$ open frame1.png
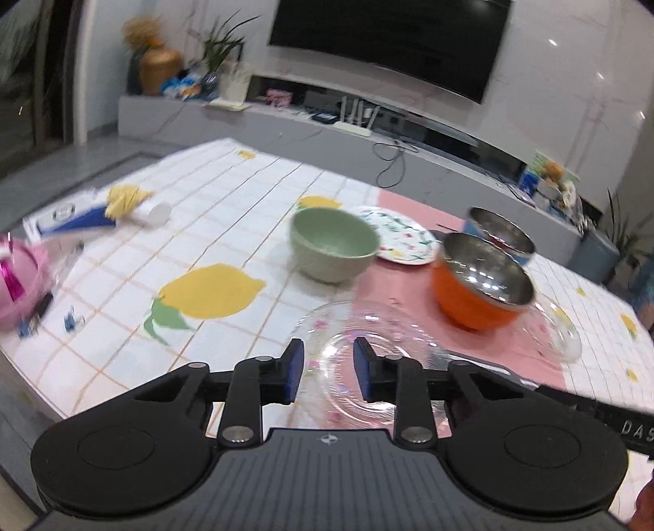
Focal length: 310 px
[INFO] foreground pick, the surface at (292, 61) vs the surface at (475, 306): The surface at (475, 306)
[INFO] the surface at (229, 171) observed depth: 48.4 centimetres
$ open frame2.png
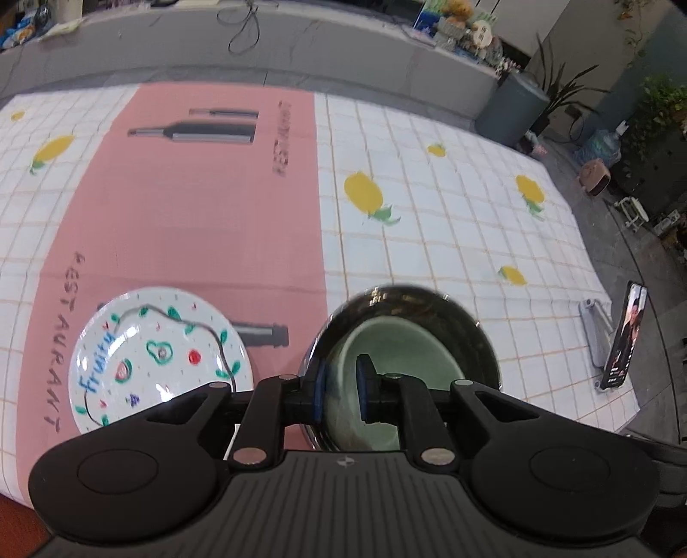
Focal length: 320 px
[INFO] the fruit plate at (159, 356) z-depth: 19.8 centimetres
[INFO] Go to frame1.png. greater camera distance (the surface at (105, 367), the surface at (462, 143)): The surface at (462, 143)
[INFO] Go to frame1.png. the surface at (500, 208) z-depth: 139.6 centimetres
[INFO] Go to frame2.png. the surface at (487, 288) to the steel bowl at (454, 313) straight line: 18.2 centimetres
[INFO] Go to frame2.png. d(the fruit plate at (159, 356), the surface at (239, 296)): 8.6 centimetres
